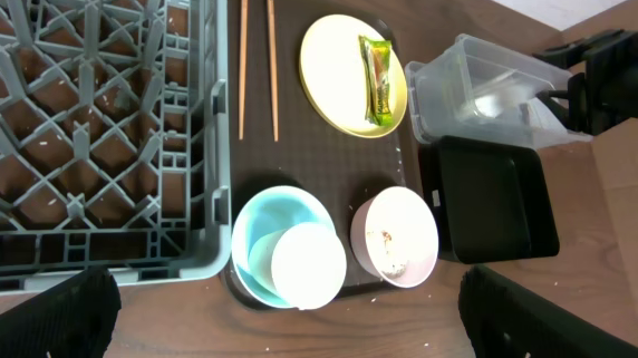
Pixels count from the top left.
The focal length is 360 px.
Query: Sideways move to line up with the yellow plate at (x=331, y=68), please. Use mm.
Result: 66 millimeters right
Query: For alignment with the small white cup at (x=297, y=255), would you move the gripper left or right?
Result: right
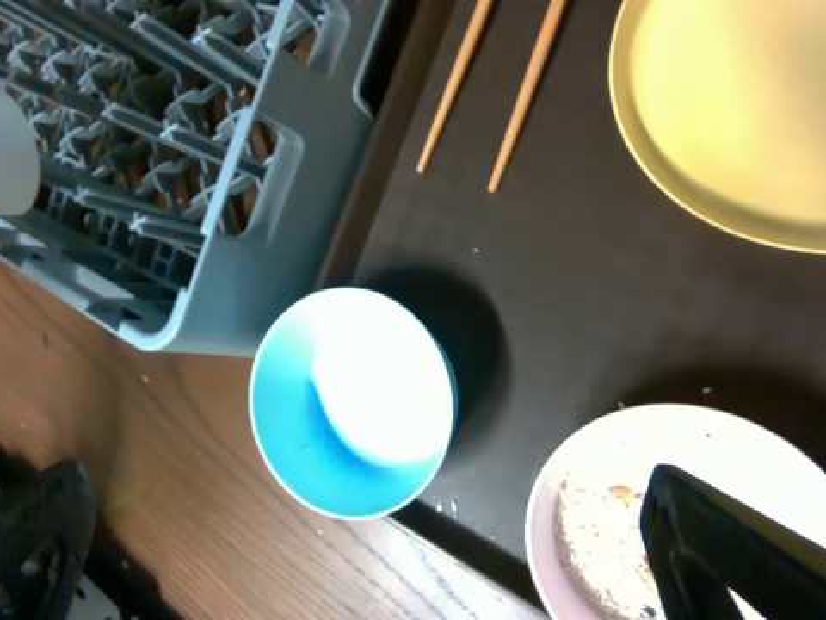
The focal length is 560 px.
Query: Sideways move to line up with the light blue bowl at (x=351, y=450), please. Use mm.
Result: 6 millimeters left
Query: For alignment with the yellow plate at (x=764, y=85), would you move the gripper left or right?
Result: right
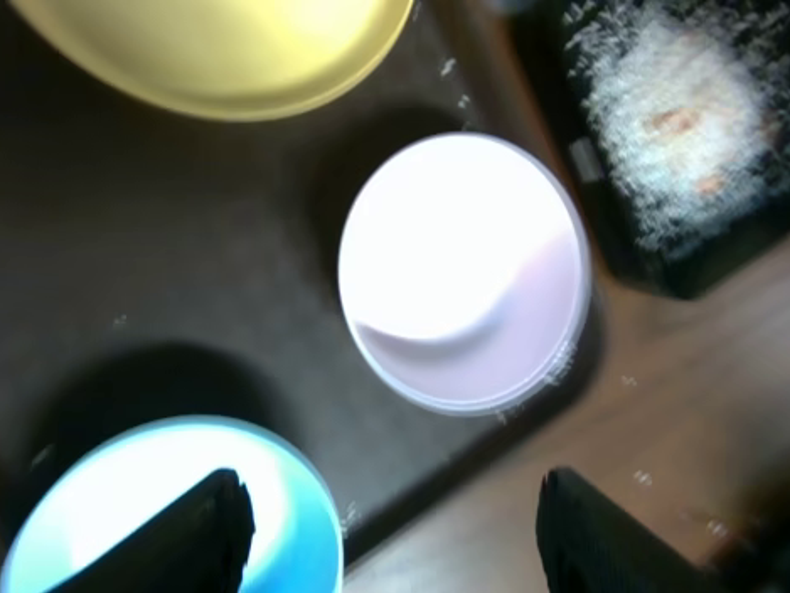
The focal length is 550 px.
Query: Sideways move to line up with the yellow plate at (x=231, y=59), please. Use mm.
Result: 69 millimeters left
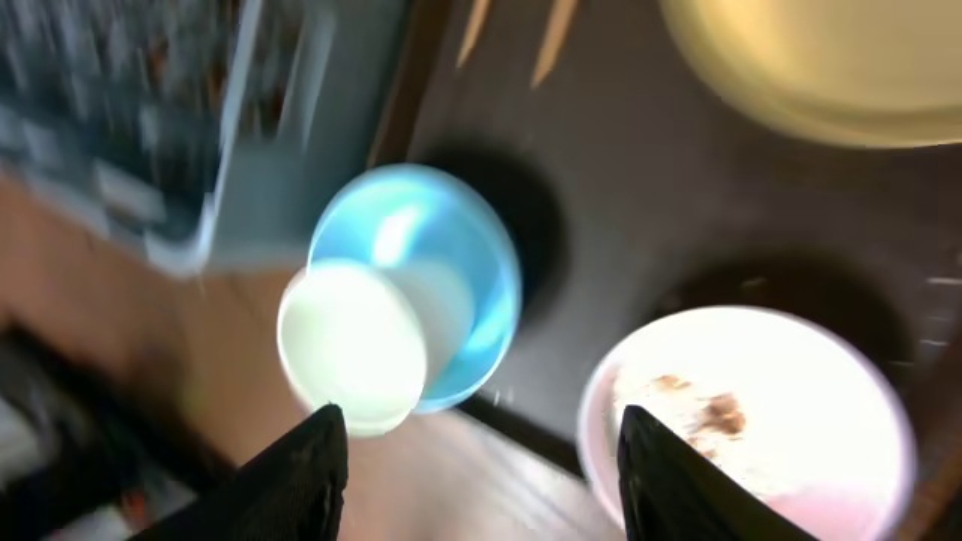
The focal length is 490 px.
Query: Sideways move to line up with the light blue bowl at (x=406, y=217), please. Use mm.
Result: 40 millimeters left
